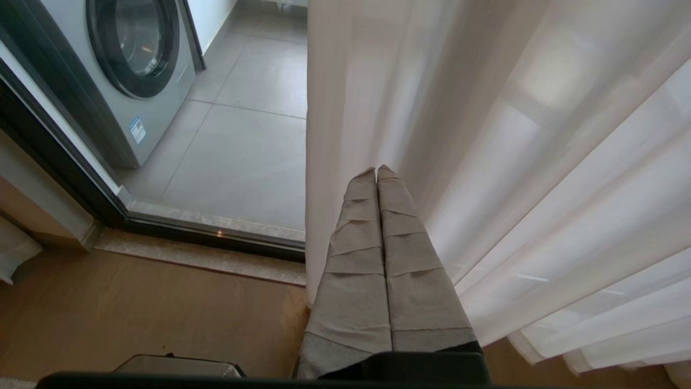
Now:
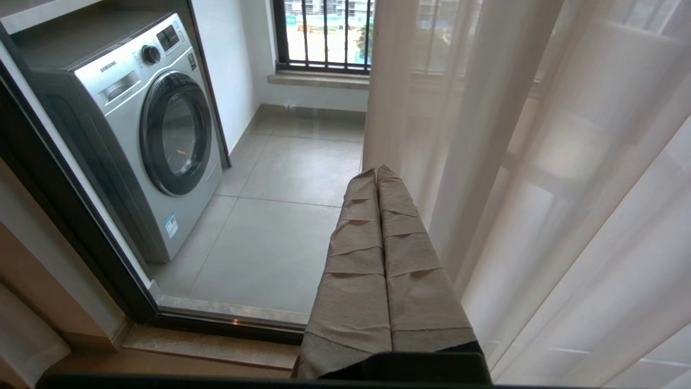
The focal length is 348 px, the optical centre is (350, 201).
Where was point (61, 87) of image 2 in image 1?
out of view
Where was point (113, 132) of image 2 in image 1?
[51, 17]
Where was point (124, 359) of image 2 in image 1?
[96, 259]
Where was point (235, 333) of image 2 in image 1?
[206, 242]
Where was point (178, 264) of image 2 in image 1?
[149, 170]
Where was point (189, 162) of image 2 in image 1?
[154, 61]
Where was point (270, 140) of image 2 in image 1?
[249, 40]
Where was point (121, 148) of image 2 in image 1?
[65, 37]
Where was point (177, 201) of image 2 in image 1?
[142, 104]
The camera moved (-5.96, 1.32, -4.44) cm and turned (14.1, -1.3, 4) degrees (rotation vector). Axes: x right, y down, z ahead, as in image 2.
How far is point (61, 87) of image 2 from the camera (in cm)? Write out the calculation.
Match in image 1: out of view, so can't triangulate
Depth ≈ 88.4 cm
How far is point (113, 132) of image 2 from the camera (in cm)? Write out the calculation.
Match in image 1: (51, 17)
Lens distortion: too large to triangulate
Depth ≈ 98.8 cm
